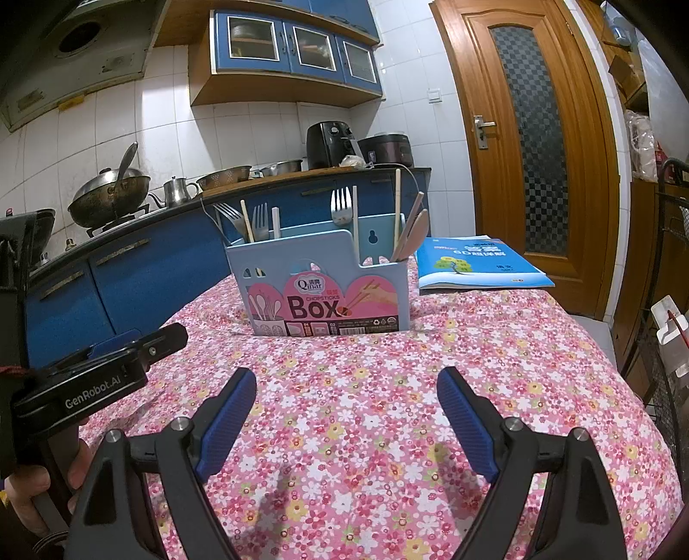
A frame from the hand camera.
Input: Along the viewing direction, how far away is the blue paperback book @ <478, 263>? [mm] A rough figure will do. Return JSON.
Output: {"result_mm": 382}
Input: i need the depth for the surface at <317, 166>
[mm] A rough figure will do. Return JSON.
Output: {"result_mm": 1205}
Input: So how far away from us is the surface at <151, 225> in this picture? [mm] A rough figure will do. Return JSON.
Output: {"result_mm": 506}
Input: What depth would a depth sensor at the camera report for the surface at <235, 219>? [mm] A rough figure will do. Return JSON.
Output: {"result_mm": 300}
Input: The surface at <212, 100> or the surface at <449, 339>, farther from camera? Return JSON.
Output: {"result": "surface at <212, 100>"}
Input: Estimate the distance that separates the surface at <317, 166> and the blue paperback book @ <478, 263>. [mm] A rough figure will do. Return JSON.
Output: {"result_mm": 1084}
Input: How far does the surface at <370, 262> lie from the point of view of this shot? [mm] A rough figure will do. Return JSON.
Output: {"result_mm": 300}
